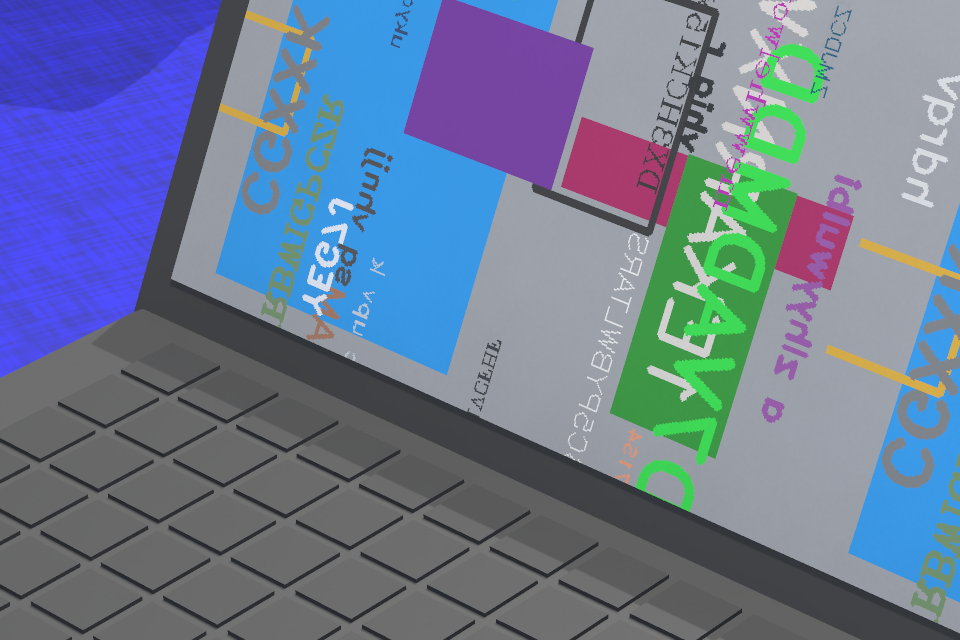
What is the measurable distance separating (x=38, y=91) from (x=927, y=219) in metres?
0.343

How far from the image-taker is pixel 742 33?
0.678 meters

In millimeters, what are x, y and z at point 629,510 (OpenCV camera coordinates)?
(31, 40, 689)

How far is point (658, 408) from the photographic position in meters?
0.685

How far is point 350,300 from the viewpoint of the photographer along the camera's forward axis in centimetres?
73.9

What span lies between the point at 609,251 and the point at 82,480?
0.124m

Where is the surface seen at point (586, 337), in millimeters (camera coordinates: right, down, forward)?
(23, 4, 698)

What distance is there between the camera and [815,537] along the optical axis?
66.0cm

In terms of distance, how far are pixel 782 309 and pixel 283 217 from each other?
137 millimetres

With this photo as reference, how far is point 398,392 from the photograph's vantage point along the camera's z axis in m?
0.729

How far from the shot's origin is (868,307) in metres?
0.656

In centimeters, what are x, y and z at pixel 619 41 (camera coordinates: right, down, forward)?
(3.0, -5.9, 69.7)

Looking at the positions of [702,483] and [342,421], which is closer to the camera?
[702,483]

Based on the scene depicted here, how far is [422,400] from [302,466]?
3.2 cm

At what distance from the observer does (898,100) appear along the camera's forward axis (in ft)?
2.147

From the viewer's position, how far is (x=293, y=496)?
0.702 m

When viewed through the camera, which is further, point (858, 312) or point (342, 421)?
point (342, 421)

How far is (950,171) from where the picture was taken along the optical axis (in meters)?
0.646

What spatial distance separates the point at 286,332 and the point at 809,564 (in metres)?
0.150
